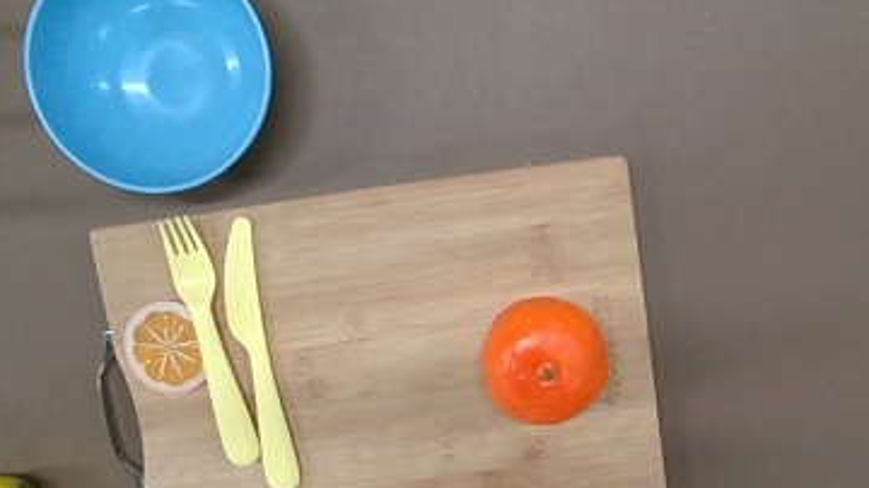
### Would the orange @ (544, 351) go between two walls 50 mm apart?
no

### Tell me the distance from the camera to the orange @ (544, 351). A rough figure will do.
It's about 522 mm away.

